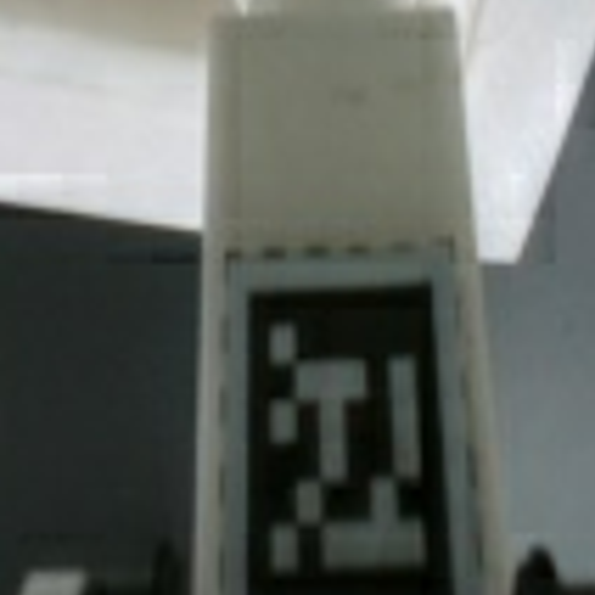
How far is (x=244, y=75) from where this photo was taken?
9.4cm

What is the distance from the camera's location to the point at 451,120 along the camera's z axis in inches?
3.61

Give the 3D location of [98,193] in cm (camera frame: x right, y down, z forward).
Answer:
(-3.7, -1.1, 16.2)

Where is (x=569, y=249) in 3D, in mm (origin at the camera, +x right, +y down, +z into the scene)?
(68, -7, 221)

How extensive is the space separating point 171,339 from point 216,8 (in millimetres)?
94

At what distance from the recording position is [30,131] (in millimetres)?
155

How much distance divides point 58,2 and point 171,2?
0.02 m

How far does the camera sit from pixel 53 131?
0.509 feet

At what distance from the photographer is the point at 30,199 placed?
16.2 centimetres

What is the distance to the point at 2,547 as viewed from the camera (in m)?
0.29

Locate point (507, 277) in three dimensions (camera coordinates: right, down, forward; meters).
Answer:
(0.054, -0.003, 0.226)

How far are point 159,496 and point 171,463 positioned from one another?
1.2 cm

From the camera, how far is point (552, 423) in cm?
26.0

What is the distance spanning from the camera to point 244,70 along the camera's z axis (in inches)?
3.70

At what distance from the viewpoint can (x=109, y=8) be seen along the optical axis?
149mm
